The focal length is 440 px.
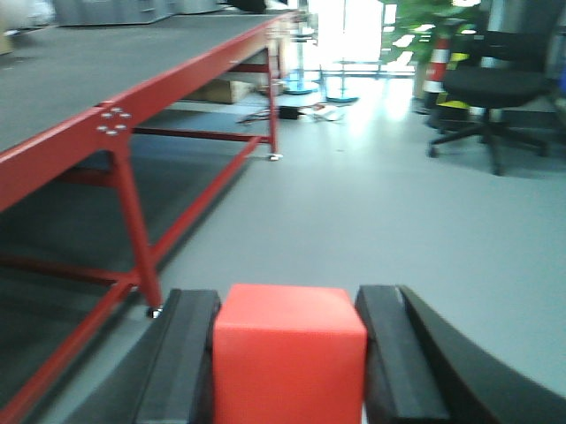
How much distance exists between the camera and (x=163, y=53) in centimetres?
170.0

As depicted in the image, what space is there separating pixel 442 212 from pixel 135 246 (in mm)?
1332

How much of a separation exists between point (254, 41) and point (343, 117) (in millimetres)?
1216

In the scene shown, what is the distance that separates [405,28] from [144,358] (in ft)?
10.76

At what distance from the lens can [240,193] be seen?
7.370 ft

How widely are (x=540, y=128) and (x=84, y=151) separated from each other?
2681mm

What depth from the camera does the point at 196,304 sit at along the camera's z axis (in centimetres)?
10.4

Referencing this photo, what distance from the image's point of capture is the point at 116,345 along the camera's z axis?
1.40 m

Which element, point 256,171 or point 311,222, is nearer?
point 311,222

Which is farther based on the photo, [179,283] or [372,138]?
[372,138]

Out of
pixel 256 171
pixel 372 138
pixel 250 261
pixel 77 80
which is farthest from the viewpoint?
pixel 372 138

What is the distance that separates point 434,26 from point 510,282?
81.97 inches

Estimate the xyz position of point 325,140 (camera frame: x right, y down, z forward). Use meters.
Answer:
(0.283, -0.357, 2.795)

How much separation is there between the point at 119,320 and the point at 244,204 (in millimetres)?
839

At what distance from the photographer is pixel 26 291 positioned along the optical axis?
1.67m

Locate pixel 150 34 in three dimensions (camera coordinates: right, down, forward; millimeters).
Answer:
(-629, -778, 2114)

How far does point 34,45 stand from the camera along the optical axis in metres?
2.00

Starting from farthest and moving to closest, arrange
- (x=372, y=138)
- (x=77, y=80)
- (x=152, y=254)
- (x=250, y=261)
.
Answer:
(x=372, y=138)
(x=250, y=261)
(x=152, y=254)
(x=77, y=80)

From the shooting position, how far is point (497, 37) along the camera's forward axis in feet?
7.91

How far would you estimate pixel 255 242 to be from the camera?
1.86m

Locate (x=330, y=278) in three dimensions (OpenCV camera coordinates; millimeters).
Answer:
(182, 312, 1628)

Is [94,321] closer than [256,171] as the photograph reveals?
Yes

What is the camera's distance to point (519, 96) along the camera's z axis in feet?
6.76
